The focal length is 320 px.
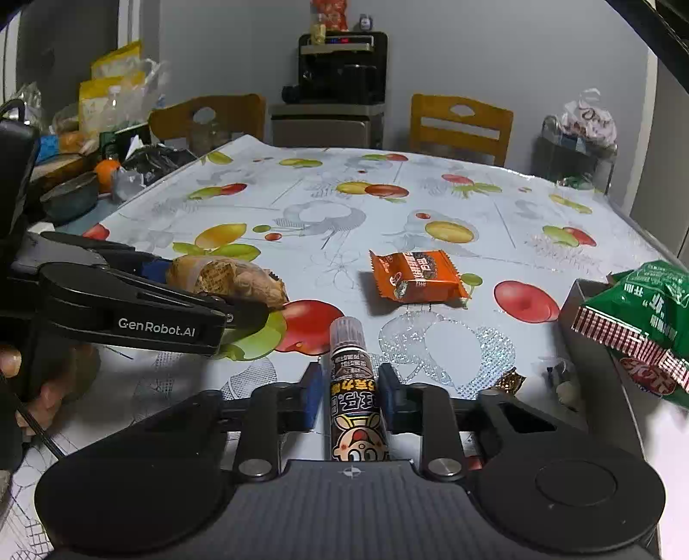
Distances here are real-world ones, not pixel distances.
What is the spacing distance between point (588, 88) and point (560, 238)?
1334 millimetres

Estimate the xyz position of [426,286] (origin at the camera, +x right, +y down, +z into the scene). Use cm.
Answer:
(5.2, -0.6, 22.0)

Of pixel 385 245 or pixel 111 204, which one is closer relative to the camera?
pixel 385 245

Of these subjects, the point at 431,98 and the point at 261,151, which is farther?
the point at 431,98

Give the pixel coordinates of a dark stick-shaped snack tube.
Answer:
(353,387)

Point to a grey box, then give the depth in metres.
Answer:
(603,370), 0.138 metres

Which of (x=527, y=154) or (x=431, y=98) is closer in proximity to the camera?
(x=431, y=98)

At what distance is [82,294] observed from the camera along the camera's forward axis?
0.08 meters

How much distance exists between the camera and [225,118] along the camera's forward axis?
70.3cm

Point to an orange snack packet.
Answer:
(415, 275)

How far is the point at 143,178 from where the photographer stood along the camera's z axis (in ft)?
1.42

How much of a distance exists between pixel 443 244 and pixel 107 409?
31.5cm

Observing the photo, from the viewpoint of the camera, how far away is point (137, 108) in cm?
56.6

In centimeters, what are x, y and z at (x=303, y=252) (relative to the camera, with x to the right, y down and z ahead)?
(-4.4, -3.9, 28.9)

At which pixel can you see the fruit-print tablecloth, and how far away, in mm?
[387,215], 362 mm

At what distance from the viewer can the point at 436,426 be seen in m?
0.07

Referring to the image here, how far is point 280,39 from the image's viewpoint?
3.882ft

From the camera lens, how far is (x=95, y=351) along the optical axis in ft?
0.58

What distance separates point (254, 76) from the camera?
4.321 feet

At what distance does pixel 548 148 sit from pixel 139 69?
1.58m

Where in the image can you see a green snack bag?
[646, 318]

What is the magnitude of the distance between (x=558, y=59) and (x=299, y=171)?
1369mm
